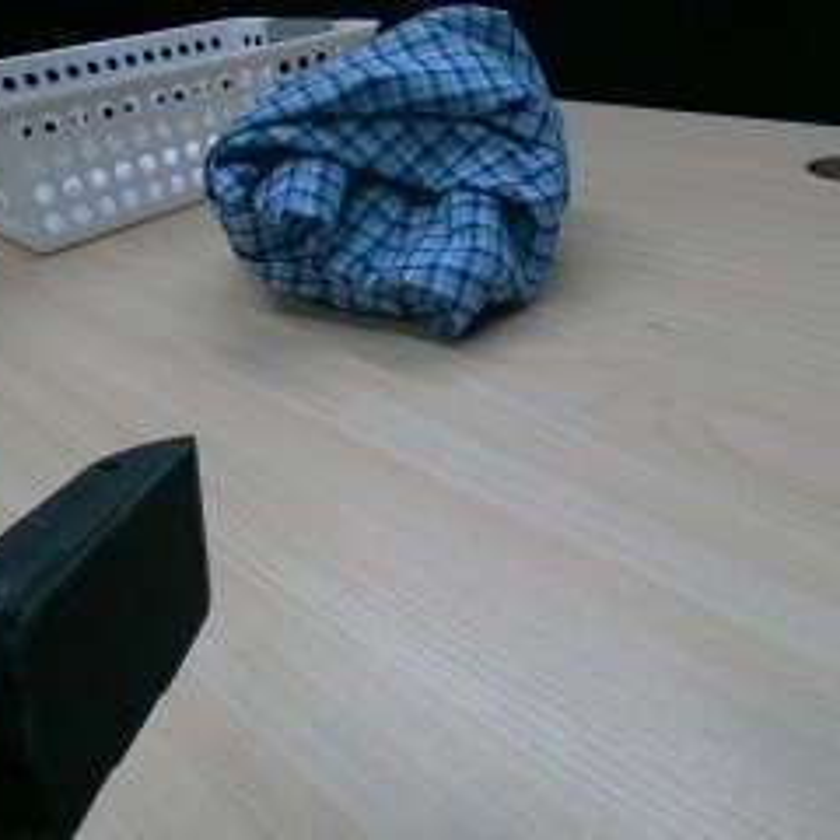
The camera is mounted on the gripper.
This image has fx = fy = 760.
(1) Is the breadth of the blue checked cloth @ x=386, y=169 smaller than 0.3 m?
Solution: Yes
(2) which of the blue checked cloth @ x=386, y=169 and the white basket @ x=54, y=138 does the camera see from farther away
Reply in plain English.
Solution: Between the blue checked cloth @ x=386, y=169 and the white basket @ x=54, y=138, the greater distance from the camera belongs to the white basket.
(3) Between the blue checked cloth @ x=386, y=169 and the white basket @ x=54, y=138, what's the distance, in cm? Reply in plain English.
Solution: The straight-line distance between the blue checked cloth @ x=386, y=169 and the white basket @ x=54, y=138 is 19.2 cm.
